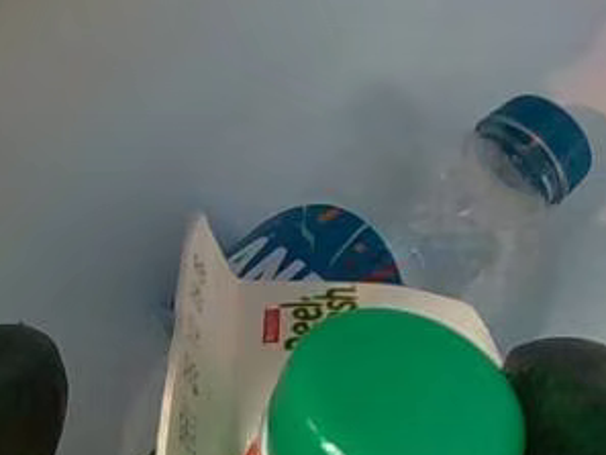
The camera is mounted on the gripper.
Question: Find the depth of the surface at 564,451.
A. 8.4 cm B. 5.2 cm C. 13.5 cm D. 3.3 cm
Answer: A

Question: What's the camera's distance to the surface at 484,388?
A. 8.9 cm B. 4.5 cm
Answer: A

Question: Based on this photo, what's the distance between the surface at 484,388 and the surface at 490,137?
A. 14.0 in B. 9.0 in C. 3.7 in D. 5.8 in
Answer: D

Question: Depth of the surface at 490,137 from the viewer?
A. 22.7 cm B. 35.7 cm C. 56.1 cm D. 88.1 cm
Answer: A

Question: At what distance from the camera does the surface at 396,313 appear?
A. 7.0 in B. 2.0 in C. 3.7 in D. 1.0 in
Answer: C

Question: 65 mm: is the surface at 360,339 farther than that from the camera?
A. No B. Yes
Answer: B

